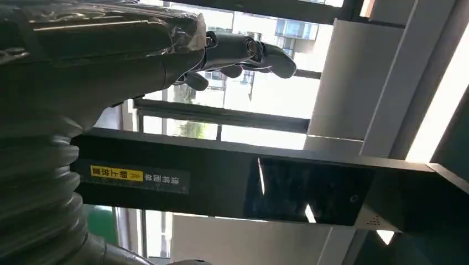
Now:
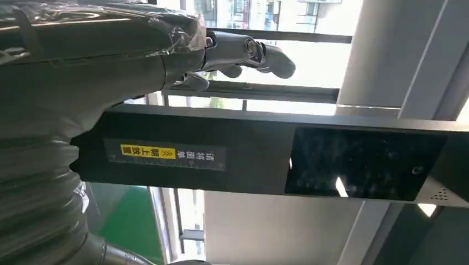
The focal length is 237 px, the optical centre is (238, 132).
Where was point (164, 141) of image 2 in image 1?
[134, 164]
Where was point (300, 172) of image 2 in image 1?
[256, 198]
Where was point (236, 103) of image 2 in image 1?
[213, 127]
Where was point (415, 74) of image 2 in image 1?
[375, 111]
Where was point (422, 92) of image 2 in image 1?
[381, 127]
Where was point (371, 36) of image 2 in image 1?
[337, 75]
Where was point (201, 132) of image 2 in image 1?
[169, 158]
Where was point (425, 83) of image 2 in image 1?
[384, 120]
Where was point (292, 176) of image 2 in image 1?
[249, 201]
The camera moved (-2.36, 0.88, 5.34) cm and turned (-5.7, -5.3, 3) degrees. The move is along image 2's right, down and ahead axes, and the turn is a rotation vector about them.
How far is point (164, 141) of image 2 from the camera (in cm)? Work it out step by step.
Same point in image 1: (134, 164)
Lens distortion: small
Without the rotation = (134, 164) rotated by (5.7, 5.3, -3) degrees = (161, 144)
Parallax in x = 161 - 164 = -3 px, too small to triangulate
Depth by eye ≈ 38.7 cm
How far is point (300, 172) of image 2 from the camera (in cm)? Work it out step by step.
Same point in image 1: (256, 198)
Lens distortion: small
Without the rotation = (256, 198) rotated by (5.7, 5.3, -3) degrees = (280, 172)
Parallax in x = 280 - 300 = -20 px
Pixels from centre = 280 - 238 = 42 px
Depth = (focal length · move right - pixels from centre · move ahead) / parallax = (237 · (-2.36) - 42 · 5.34) / (-20) = (-559.32 - 224.28) / (-20) = -783.6 / (-20) = 39.2 cm
